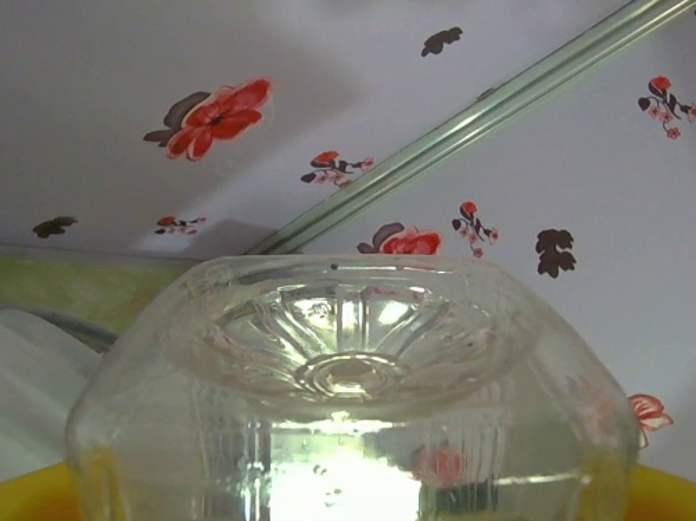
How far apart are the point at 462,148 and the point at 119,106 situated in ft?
1.37

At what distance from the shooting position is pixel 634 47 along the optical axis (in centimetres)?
59.9

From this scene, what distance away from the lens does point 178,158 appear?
510 millimetres

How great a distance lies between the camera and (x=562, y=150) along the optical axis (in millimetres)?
630

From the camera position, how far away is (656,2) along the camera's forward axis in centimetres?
56.7

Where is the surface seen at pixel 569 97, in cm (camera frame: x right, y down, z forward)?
(25.8, -19.0, 62.9)

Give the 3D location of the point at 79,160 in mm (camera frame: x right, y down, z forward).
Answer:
(-225, -84, 454)

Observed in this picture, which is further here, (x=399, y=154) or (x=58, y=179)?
(x=399, y=154)

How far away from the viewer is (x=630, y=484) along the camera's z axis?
0.232 ft

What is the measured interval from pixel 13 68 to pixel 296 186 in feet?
1.16

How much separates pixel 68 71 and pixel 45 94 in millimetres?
27

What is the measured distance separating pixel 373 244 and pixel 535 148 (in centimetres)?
23.6

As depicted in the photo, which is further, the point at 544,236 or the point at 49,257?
the point at 544,236

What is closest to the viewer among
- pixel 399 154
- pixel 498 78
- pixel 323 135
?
pixel 323 135

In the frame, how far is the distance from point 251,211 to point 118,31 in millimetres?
334

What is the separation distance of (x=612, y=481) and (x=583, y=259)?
1.940ft

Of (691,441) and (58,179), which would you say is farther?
(691,441)

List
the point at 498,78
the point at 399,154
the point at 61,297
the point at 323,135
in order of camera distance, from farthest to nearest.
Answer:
the point at 399,154, the point at 498,78, the point at 323,135, the point at 61,297

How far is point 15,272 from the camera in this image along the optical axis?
1.627 feet

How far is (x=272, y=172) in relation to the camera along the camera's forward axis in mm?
608

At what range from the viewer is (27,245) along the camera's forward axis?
0.53 metres

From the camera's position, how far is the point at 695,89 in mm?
570

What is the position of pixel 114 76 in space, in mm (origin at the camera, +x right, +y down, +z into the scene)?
(-168, -132, 387)
